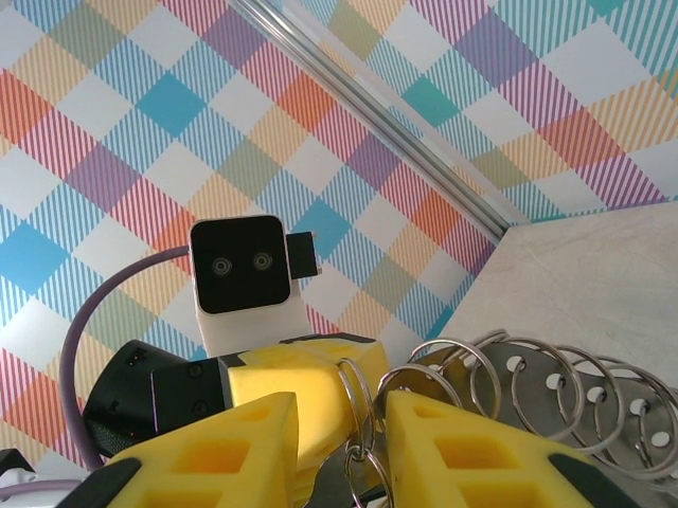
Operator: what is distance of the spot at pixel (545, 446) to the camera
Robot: 6.6 cm
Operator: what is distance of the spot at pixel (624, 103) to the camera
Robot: 49.5 cm
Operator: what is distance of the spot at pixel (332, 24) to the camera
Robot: 70.9 cm
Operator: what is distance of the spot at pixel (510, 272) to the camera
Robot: 73.3 cm
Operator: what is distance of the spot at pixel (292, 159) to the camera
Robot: 79.1 cm
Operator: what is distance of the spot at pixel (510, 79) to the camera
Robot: 57.3 cm
